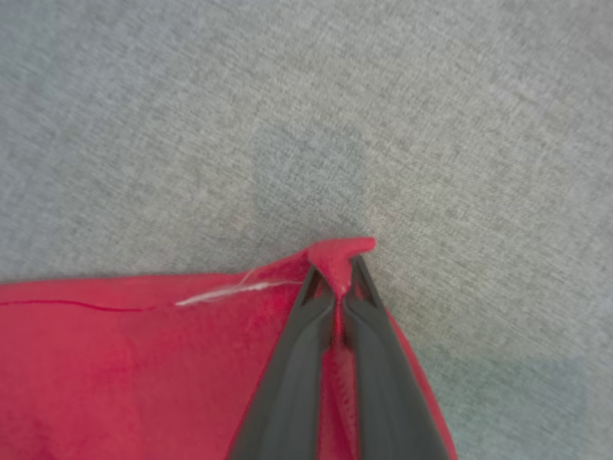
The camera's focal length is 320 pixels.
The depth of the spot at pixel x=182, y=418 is 9.4 centimeters.
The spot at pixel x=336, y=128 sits 8.6 centimeters from the camera.
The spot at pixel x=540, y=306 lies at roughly 8.8 centimeters from the camera.
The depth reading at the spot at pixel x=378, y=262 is 8.9 centimeters.
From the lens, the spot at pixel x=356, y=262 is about 8.5 centimeters away.
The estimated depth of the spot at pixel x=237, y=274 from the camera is 9.1 centimeters.
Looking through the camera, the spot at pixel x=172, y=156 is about 8.8 centimeters away.
